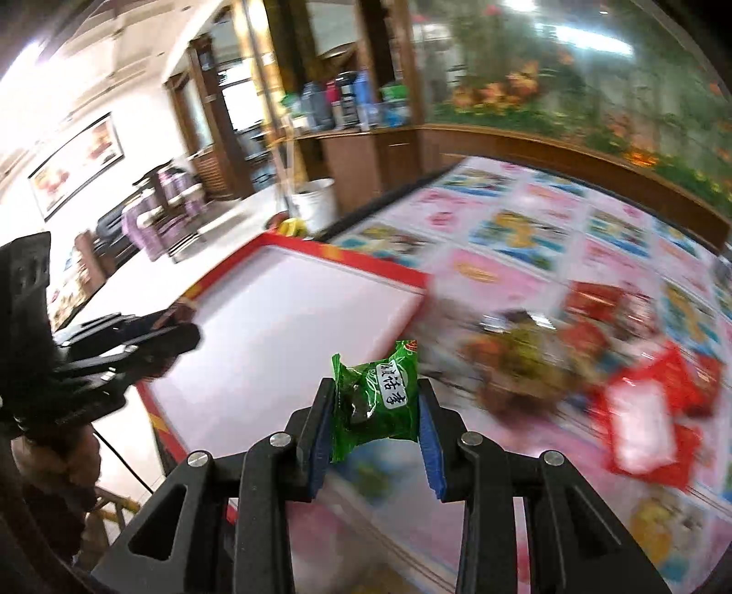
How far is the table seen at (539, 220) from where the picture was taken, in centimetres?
37.0

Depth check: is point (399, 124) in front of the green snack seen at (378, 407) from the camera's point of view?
no

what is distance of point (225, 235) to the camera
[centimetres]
247.8

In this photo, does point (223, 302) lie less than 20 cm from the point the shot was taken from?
no

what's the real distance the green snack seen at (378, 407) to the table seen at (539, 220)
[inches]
16.3

